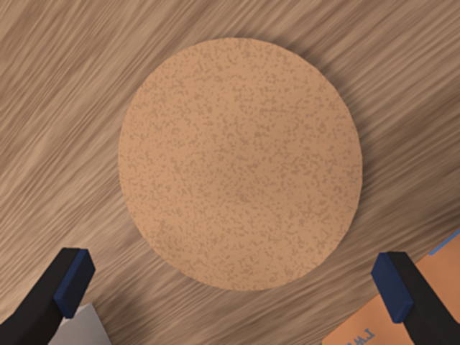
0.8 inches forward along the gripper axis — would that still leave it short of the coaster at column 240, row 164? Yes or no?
yes
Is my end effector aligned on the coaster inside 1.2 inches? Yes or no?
yes
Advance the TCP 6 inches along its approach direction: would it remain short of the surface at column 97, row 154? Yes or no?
no
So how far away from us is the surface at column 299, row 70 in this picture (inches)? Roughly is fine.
4 inches
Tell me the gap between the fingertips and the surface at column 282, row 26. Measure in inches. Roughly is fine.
3 inches
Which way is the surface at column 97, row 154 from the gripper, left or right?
left
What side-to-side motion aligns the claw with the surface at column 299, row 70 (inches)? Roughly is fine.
right by 1 inch
